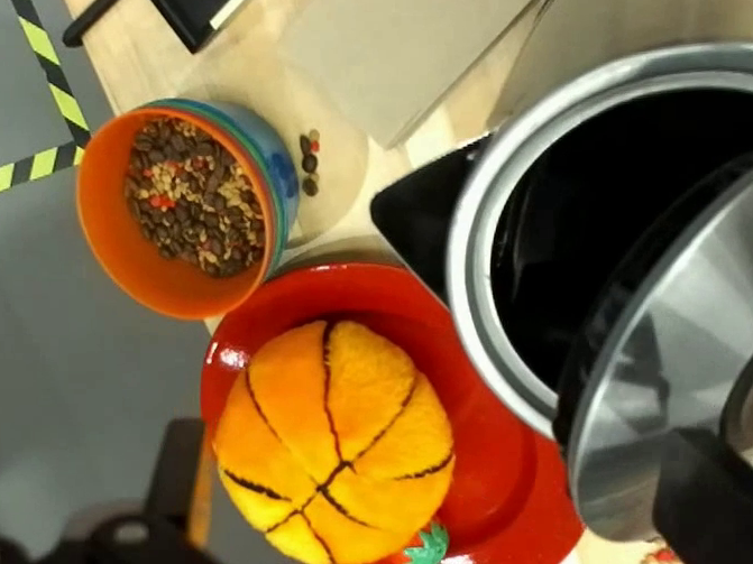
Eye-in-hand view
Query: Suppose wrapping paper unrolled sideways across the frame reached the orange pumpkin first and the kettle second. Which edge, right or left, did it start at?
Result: Left
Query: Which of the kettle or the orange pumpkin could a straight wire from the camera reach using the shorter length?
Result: The kettle
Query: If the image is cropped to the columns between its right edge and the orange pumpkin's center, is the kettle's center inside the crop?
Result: Yes
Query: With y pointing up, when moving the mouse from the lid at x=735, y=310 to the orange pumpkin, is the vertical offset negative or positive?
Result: Negative
